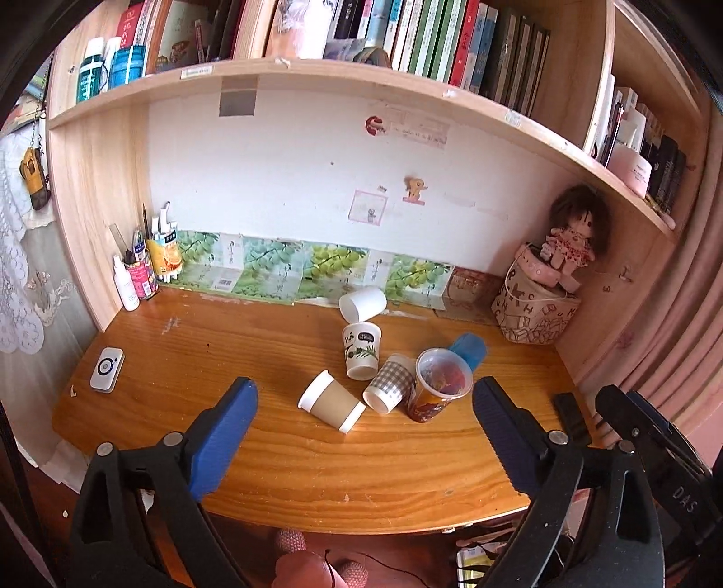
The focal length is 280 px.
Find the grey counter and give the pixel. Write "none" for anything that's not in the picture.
none
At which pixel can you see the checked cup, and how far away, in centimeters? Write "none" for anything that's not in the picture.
(388,383), 42.0cm
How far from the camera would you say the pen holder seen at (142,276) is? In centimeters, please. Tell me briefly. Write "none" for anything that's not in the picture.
About 48.2cm from the camera.
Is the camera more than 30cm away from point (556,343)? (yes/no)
yes
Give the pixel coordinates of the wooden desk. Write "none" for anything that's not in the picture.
(271,452)
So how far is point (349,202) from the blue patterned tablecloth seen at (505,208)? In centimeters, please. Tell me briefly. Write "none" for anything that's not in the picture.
none
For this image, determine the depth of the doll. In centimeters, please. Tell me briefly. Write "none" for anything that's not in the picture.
Looks like 51.1cm.
